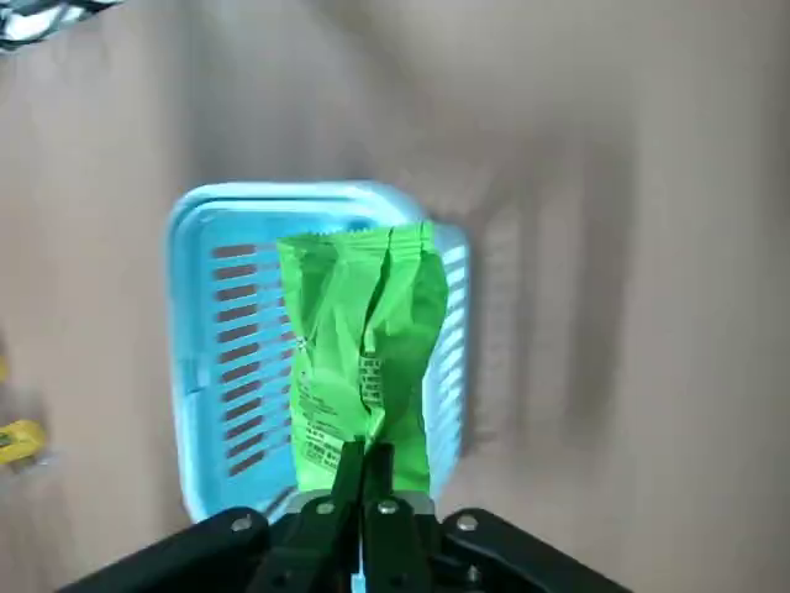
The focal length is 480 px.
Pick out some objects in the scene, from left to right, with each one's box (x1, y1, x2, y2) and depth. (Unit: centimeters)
yellow plastic object: [0, 420, 46, 465], 88.2 cm
blue plastic basket: [168, 183, 469, 521], 43.9 cm

